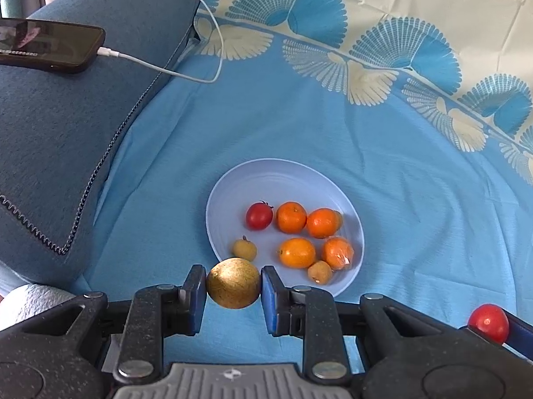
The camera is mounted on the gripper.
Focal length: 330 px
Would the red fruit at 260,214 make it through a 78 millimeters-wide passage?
Yep
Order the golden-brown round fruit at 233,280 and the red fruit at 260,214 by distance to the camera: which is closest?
The golden-brown round fruit
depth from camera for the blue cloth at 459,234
447 millimeters
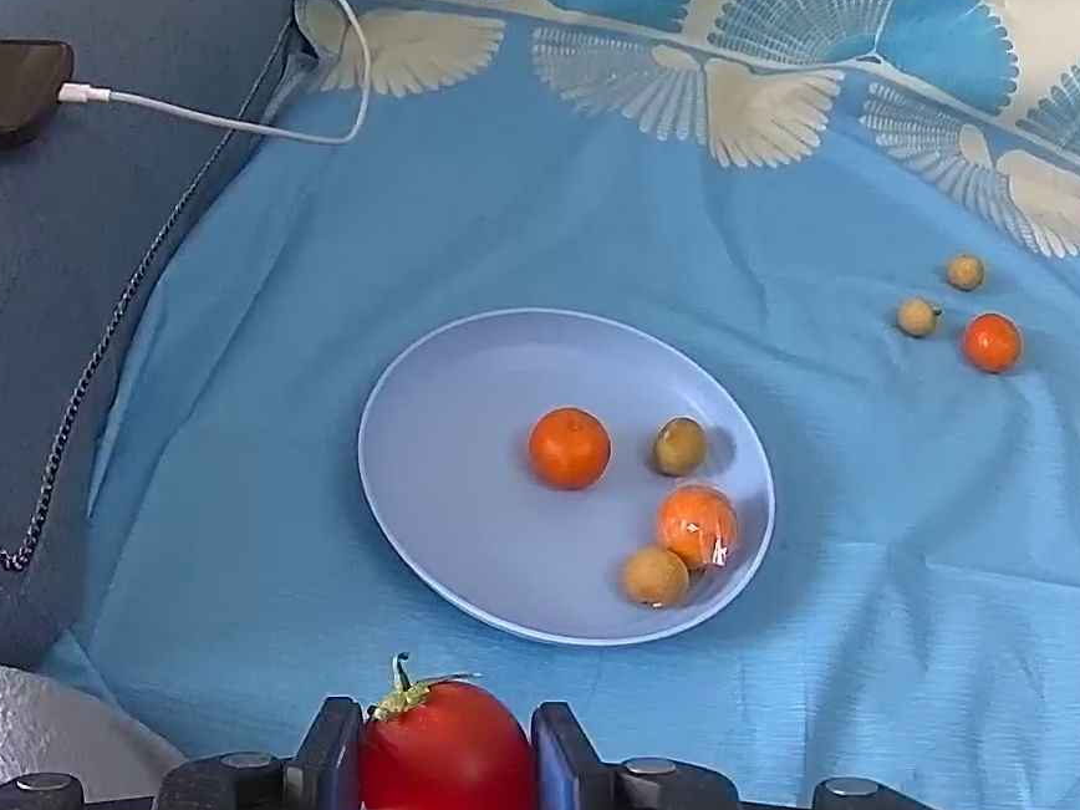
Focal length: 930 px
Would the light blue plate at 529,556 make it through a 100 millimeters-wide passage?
Nope
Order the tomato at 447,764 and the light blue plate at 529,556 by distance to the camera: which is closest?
The tomato
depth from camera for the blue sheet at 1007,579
429 millimeters
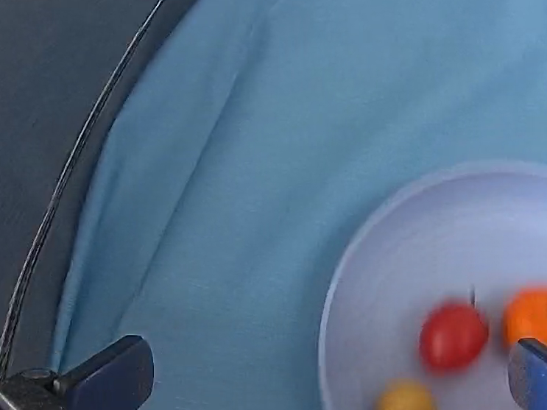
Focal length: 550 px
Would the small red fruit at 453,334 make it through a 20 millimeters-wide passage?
Nope
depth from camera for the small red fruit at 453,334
227 millimeters
